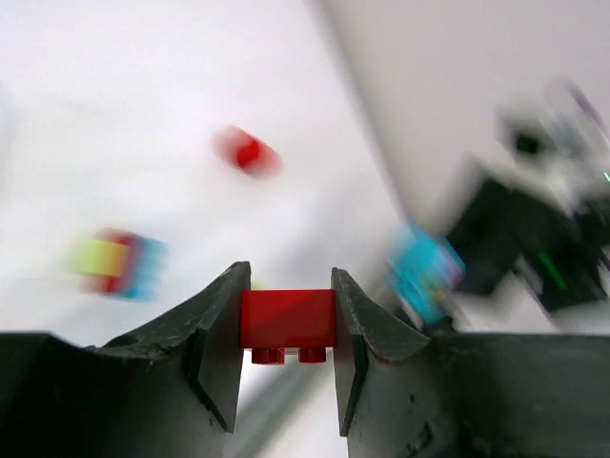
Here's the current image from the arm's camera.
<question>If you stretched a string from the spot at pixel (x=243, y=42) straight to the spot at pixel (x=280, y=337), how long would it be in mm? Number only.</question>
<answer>566</answer>
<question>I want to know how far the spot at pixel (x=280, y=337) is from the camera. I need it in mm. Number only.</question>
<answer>121</answer>
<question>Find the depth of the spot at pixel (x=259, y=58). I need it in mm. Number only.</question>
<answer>594</answer>
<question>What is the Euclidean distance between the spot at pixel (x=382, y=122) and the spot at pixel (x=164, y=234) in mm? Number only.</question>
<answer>584</answer>
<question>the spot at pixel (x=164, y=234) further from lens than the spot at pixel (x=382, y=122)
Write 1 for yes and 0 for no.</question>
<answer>0</answer>
